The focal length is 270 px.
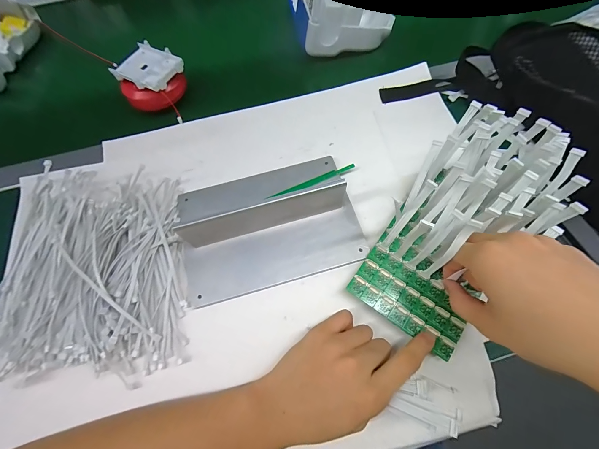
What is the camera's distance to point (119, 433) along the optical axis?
8.59 inches

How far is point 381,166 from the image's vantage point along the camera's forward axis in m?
0.350

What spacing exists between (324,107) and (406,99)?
4.89 inches

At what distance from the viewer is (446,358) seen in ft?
0.811

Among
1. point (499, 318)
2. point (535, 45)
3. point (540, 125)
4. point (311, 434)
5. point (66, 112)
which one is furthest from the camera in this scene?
point (66, 112)

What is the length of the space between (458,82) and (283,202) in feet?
1.058

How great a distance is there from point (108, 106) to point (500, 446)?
4.554 feet

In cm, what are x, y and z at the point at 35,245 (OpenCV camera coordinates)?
(-28.0, 2.2, 28.2)

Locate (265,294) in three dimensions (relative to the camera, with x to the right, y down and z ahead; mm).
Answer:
(-37, 76, 287)

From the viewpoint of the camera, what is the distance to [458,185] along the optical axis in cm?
24.1

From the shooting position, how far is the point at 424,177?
0.267 m

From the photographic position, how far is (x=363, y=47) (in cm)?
42.1

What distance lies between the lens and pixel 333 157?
1.148 feet

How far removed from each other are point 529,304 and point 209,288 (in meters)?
0.272

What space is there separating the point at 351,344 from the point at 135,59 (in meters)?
0.457

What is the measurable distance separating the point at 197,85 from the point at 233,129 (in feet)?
1.891

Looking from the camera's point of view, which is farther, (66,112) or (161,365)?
(66,112)

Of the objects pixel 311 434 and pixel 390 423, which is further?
pixel 390 423

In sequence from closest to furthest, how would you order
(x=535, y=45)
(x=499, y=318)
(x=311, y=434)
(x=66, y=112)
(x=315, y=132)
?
(x=499, y=318), (x=311, y=434), (x=315, y=132), (x=535, y=45), (x=66, y=112)

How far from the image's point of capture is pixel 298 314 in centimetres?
28.2

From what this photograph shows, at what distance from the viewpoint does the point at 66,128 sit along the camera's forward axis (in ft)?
2.040

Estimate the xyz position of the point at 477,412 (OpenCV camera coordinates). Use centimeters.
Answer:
(16.7, 17.6, 24.9)

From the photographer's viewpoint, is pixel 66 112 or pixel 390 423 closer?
pixel 390 423
